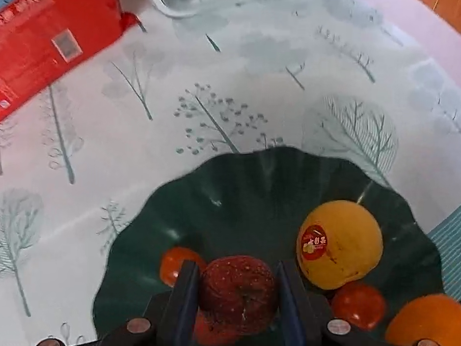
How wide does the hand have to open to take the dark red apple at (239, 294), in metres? Roughly 0.030 metres
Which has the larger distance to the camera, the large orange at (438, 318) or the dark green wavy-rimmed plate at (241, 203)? The dark green wavy-rimmed plate
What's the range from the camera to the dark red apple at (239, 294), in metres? Roughly 0.103 metres
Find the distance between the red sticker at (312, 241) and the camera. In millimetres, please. Roughly 166 millimetres
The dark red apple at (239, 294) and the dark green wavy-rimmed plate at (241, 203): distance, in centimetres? Roughly 11.3 centimetres
